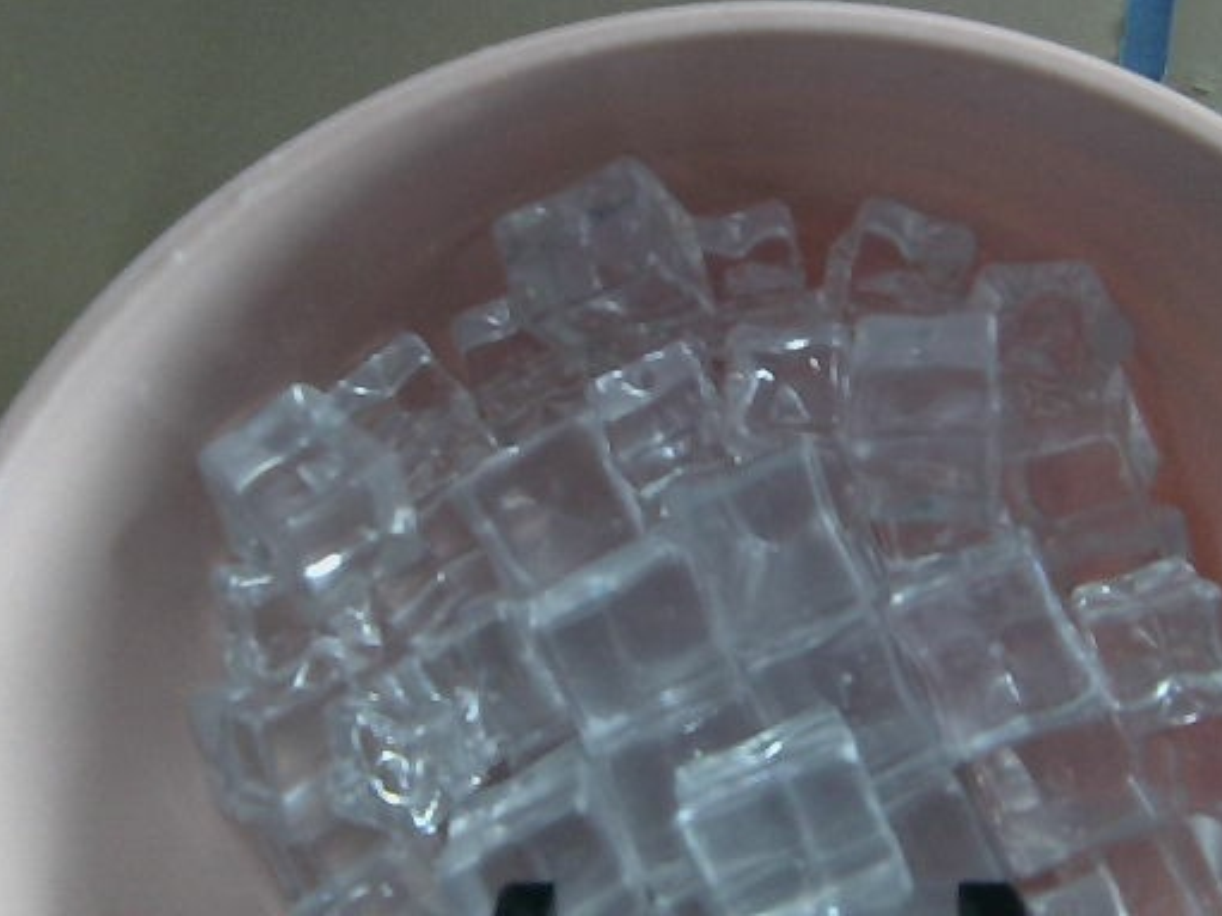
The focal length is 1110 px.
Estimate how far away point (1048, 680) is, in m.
0.158
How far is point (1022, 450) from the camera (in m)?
0.165
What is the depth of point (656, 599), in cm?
15.7
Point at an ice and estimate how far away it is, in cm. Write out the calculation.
Pixel: (785, 831)
Endpoints: (704, 875), (877, 805)
Apparent span = √((877 − 704)² + (875 − 805)²) = 187 px
Physical span ≈ 2.6 cm
Distance = focal length × physical span / apparent span = 1110 × 2.6 / 187 = 15.4 cm
